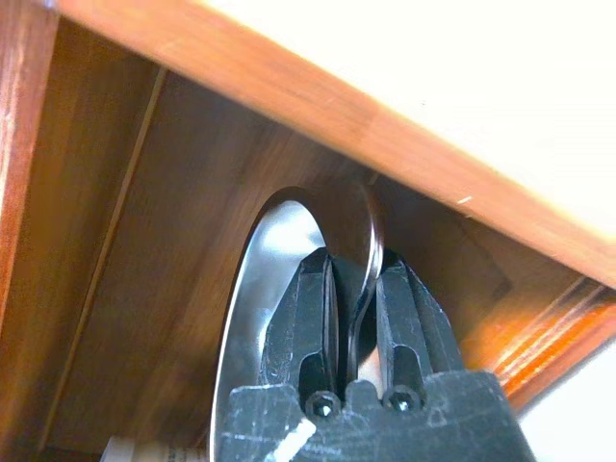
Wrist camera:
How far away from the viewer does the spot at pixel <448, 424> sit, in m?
Roughly 0.055 m
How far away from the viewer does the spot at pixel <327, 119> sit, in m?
Roughly 0.071 m
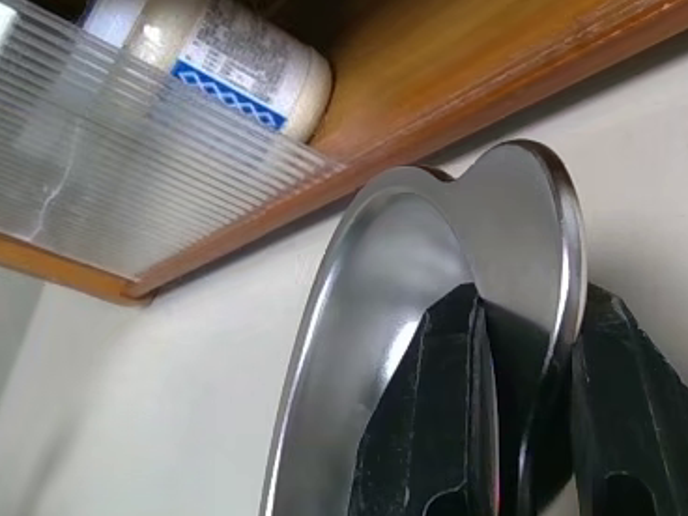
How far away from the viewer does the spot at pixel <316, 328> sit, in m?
Roughly 0.192 m
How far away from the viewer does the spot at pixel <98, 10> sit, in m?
Roughly 0.255 m
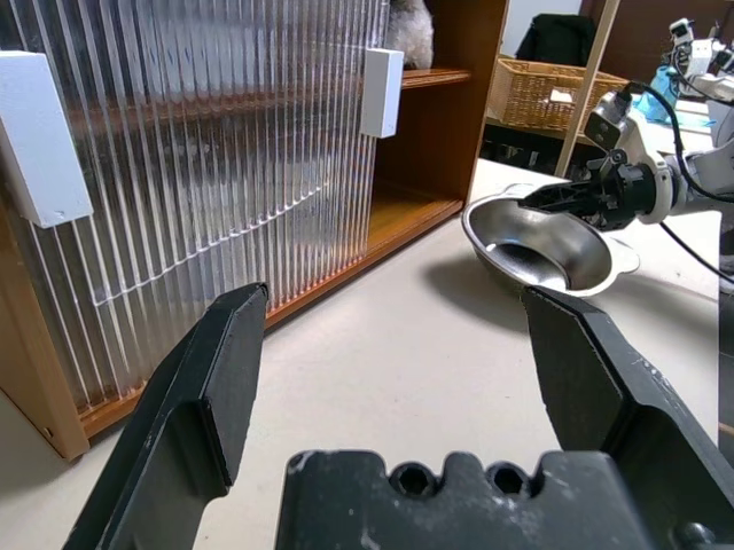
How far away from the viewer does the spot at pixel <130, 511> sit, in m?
Roughly 0.057 m
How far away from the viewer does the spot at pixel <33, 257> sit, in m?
Roughly 0.191 m
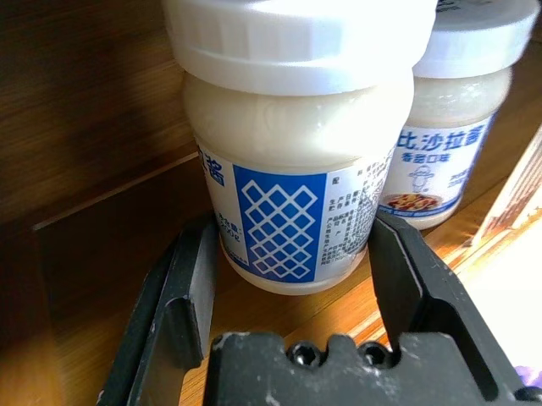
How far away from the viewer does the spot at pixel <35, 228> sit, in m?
Roughly 0.180 m
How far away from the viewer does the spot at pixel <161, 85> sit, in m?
Roughly 0.179 m
